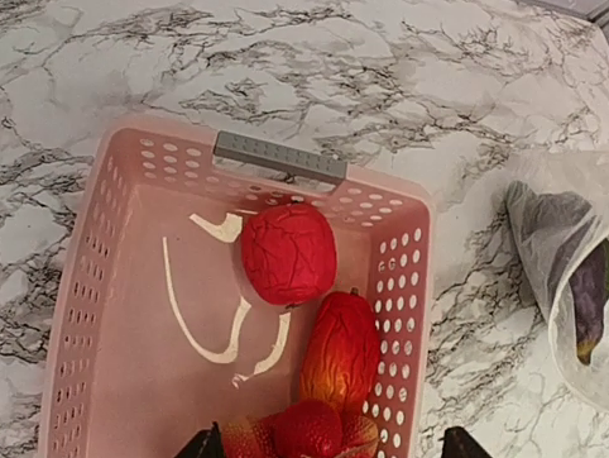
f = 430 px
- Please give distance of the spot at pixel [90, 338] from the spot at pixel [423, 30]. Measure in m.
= 0.434
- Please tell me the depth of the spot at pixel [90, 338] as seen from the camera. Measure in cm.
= 24.8
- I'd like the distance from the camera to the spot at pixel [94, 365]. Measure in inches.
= 10.2
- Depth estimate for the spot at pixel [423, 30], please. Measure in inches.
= 16.7
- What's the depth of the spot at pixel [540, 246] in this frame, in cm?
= 29.1
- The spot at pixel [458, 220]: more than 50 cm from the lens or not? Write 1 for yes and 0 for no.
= 0
